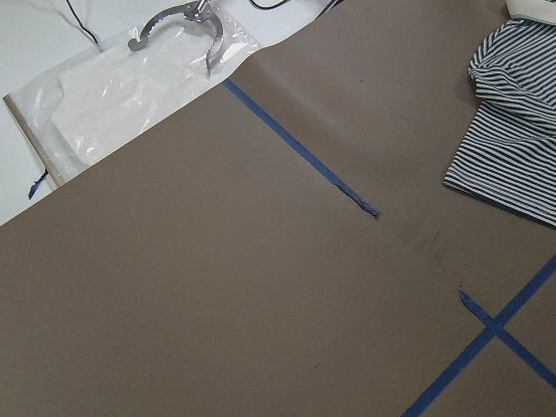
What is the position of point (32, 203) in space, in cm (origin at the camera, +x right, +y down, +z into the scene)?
(-33.2, -0.7, 63.2)

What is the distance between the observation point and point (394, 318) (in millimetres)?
431

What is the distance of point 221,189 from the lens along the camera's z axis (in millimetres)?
501

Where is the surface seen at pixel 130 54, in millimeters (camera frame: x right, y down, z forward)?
(-236, -245, 742)

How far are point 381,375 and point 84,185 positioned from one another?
36.0 cm

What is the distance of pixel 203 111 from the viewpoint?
1.806 ft

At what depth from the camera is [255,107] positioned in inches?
21.65

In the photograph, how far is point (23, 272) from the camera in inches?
18.33

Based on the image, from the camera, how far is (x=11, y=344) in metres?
0.433

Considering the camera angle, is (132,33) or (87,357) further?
(132,33)

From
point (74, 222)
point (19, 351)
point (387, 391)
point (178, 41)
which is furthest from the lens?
point (178, 41)

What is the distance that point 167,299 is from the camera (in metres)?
0.447

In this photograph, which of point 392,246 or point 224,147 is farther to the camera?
point 224,147

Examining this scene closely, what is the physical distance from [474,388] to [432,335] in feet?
0.175

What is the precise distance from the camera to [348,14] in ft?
2.022

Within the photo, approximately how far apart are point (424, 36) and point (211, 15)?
1.151 ft

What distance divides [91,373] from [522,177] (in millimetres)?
465

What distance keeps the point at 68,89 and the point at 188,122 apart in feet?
0.939

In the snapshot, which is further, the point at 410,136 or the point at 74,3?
the point at 74,3

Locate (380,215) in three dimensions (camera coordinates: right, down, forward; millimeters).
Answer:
(105, 7, 479)

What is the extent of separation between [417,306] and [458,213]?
4.37 inches

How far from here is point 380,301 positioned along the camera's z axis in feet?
1.437

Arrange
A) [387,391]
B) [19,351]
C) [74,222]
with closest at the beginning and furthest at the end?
[387,391]
[19,351]
[74,222]
